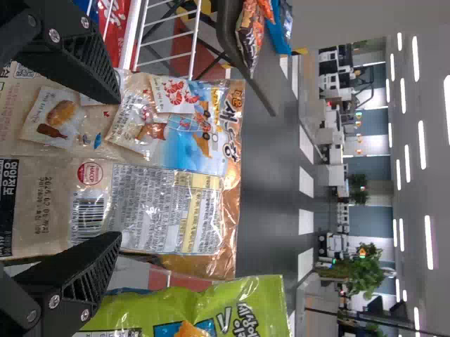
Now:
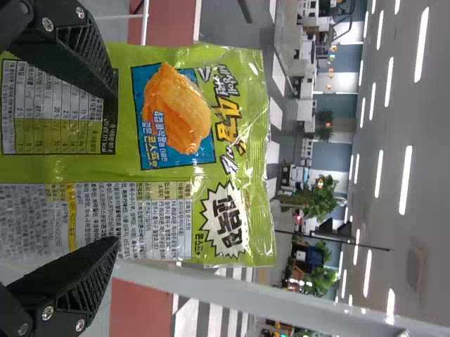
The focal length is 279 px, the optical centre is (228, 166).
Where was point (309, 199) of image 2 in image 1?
[352, 272]
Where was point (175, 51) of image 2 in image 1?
[194, 304]
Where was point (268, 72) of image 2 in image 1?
[295, 145]
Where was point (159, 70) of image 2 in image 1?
[180, 330]
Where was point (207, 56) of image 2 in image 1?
[227, 296]
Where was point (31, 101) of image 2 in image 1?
out of view
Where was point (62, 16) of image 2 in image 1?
on the gripper
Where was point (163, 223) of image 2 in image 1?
out of view
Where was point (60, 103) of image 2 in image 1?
out of view
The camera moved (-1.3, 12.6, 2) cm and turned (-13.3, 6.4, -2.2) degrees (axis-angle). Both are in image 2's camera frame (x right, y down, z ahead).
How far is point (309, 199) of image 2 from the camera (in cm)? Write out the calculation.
Match in image 1: (352, 272)
Lens distortion: small
With the camera's turn undone = (352, 272) rotated by (13.3, -6.4, 2.2) degrees = (308, 204)
Parallax in y = 204 - 199 = 5 px, too small to triangulate
Estimated depth ~ 686.3 cm
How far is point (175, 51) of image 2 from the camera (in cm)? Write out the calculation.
Match in image 1: (194, 304)
Lens distortion: small
With the camera's turn undone = (194, 304) rotated by (13.3, -6.4, 2.2) degrees = (162, 230)
Parallax in y = 230 - 51 = 179 px
Pixels from centre = 230 - 166 = 64 px
Depth = (focal length * move down - pixels from centre * move ahead) / parallax = (279 * 12.6 - 64 * 2) / 179 = (3515.4 - 128) / 179 = 3387.4 / 179 = 18.9 cm
